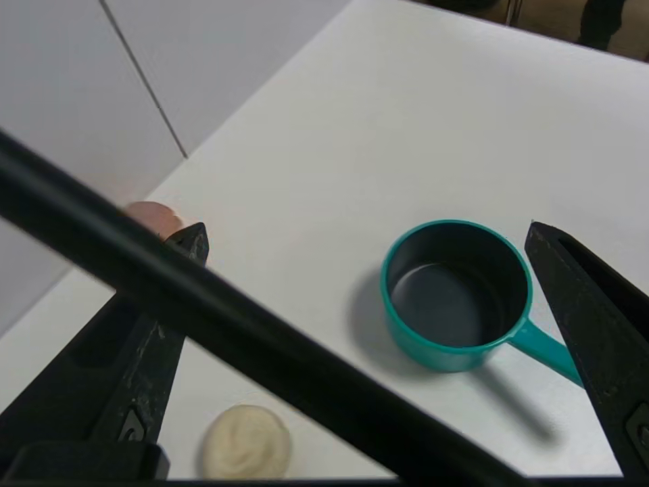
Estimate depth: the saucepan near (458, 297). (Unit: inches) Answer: ~15.1 inches
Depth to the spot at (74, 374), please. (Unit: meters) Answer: ~0.072 meters
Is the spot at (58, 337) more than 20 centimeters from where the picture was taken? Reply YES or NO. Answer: YES
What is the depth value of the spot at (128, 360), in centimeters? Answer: ~7.5 centimeters
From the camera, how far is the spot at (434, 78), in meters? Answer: ~0.547 meters
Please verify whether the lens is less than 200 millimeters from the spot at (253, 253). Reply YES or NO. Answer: NO
